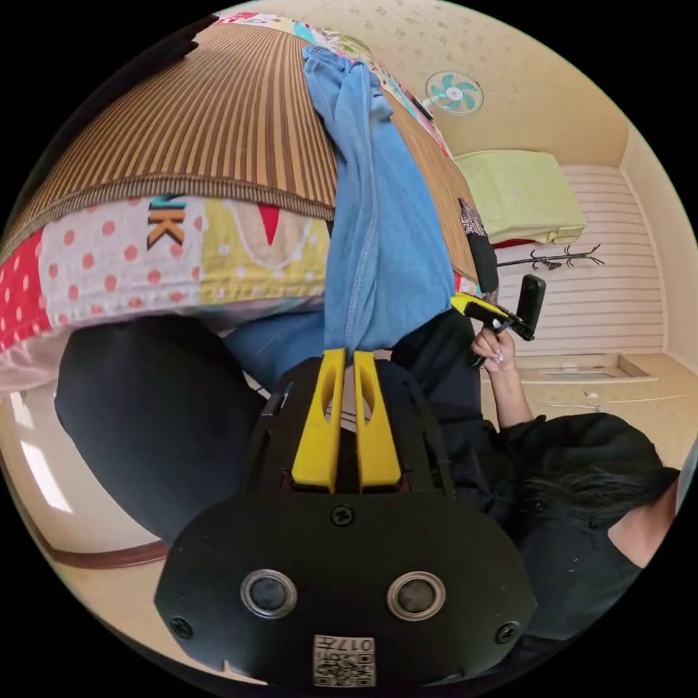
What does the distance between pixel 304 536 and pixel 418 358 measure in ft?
1.80

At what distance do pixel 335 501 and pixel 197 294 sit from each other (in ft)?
0.54

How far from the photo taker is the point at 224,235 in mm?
118

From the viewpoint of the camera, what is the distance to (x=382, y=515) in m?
0.05

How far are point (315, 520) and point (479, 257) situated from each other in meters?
0.95

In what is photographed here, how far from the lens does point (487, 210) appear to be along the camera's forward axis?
133.2 cm

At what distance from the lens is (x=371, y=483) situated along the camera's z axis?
60mm

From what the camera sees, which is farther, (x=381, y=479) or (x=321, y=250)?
(x=321, y=250)

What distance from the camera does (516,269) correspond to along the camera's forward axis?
1.68m

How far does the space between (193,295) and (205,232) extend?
4.9 cm

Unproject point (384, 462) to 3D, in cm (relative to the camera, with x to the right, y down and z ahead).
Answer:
(1.1, 3.7, 6.6)

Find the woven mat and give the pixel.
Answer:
(218, 131)

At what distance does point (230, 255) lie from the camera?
129mm

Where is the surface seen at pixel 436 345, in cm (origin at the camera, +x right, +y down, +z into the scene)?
(23.5, -3.4, 54.4)

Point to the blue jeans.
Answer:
(385, 240)

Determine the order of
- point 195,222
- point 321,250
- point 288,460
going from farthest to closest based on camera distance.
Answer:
point 321,250 > point 195,222 > point 288,460

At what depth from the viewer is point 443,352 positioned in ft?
1.73

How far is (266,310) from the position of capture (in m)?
0.20

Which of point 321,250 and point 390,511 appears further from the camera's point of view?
point 321,250
